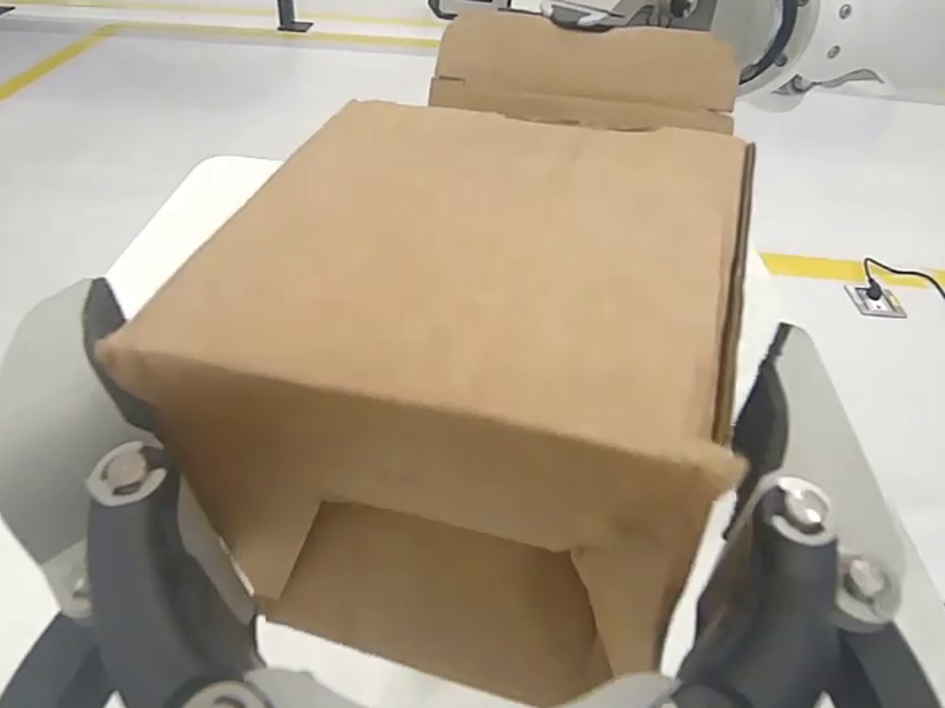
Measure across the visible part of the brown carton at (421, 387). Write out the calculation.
True size ≈ 10.4 cm
Endpoints: (398, 660), (445, 111)
Apparent size = sqrt((445 - 398)^2 + (660 - 111)^2) = 551 px
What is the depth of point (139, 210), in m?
1.727
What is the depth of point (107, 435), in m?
0.089
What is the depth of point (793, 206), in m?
1.987
